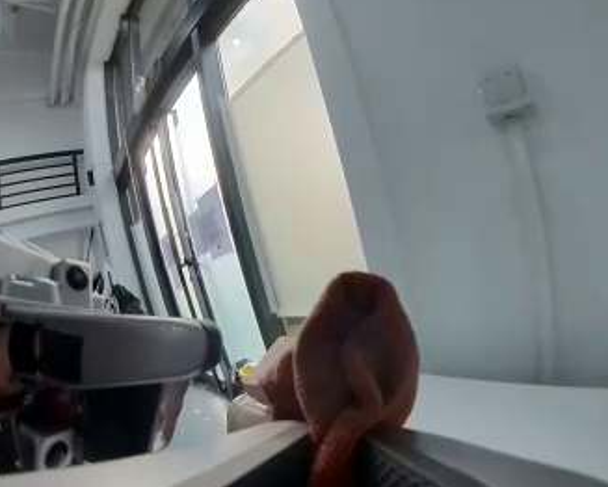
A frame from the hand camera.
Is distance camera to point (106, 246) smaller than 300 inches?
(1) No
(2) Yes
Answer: 2
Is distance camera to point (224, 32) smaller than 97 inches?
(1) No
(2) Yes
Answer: 2
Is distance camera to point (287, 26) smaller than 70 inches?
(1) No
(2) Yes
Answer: 2
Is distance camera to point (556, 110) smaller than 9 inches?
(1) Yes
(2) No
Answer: 2
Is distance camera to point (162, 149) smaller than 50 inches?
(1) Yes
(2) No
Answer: 2
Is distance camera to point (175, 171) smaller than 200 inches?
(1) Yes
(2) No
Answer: 1
